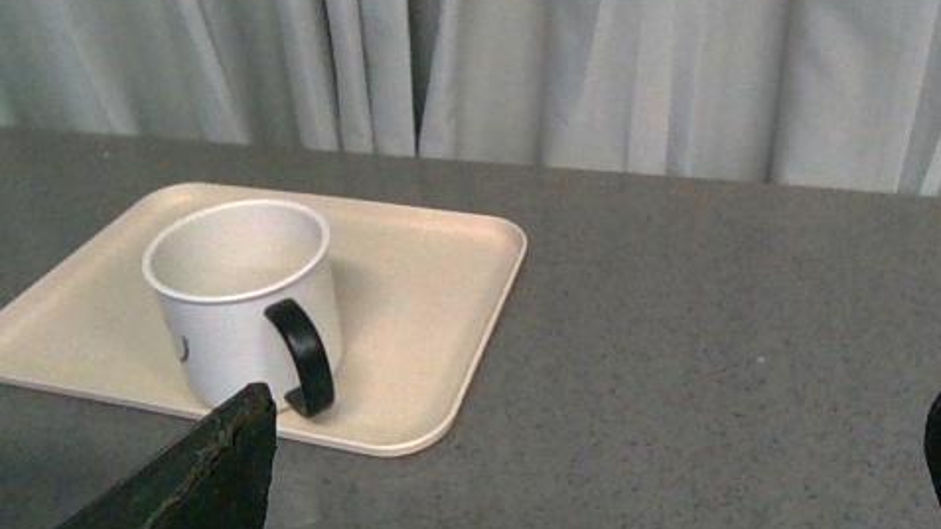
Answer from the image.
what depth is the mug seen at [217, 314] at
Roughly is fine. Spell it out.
Fifteen inches
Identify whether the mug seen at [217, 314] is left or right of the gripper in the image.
Left
